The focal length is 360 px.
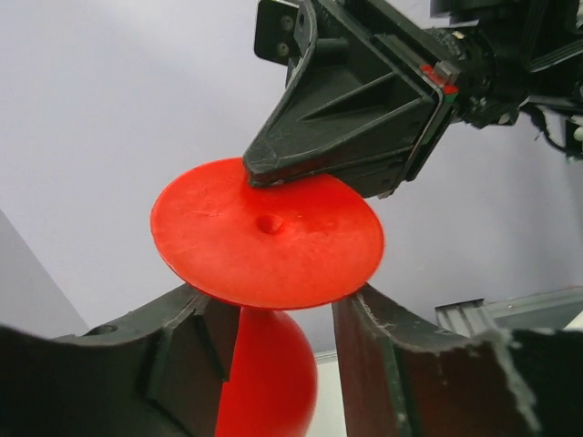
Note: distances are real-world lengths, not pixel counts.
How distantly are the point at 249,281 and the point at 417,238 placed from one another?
0.606 metres

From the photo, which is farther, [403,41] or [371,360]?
[403,41]

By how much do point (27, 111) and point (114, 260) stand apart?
0.308m

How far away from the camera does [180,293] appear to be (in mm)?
99

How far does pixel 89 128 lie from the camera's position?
2.025ft

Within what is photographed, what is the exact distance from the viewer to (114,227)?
2.270 ft

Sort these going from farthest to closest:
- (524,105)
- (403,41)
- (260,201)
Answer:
(524,105), (403,41), (260,201)

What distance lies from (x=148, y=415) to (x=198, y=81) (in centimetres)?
60.4

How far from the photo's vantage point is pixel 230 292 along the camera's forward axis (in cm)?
9.3

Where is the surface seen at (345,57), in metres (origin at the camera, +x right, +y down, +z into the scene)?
(0.025, -0.081, 0.174)

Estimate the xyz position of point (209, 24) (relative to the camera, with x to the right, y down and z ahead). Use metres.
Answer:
(-0.135, -0.313, 0.559)

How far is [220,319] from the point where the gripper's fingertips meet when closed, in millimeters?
42

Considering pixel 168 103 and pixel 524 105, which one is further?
pixel 168 103

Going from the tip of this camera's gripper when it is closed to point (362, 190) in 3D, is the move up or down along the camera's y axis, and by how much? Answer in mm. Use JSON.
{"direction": "up", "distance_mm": 31}

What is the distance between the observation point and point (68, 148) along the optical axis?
0.631 m

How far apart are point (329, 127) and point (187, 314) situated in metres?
0.097

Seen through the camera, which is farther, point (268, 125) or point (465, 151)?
point (465, 151)

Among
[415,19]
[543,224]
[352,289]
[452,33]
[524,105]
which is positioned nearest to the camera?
[352,289]

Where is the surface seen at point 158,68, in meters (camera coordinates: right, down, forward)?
(-0.226, -0.253, 0.583)

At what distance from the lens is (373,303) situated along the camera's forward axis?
3.61 inches

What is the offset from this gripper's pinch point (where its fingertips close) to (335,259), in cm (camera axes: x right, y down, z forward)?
(1.7, -0.5, -4.2)

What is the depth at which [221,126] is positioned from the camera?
616 millimetres

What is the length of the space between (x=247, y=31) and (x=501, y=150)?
0.454 metres

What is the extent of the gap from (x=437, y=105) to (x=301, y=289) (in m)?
0.100

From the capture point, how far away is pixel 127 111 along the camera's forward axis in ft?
1.991

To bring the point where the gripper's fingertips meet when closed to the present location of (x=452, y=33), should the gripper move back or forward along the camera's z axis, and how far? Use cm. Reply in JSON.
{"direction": "forward", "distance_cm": 4.3}

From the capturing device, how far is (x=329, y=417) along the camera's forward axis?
1.933 ft
